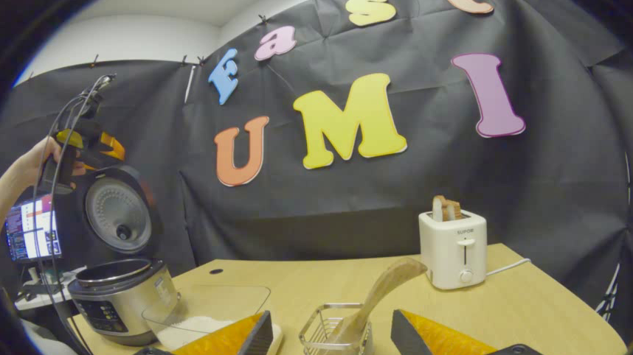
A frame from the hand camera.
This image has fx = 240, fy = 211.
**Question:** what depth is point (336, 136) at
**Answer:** Approximately 77.8 cm

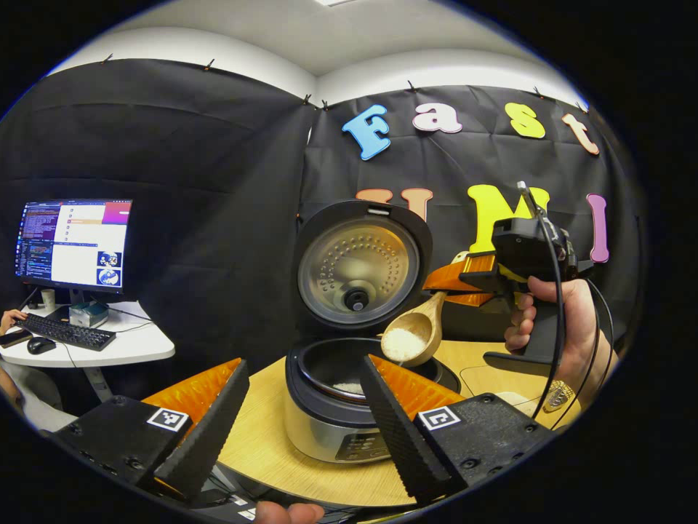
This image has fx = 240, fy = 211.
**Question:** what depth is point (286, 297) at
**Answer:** Approximately 99.6 cm

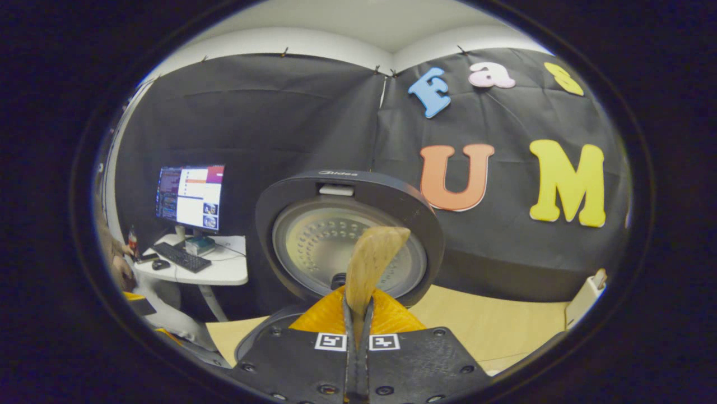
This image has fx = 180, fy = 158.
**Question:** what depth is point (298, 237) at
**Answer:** Approximately 18.4 cm

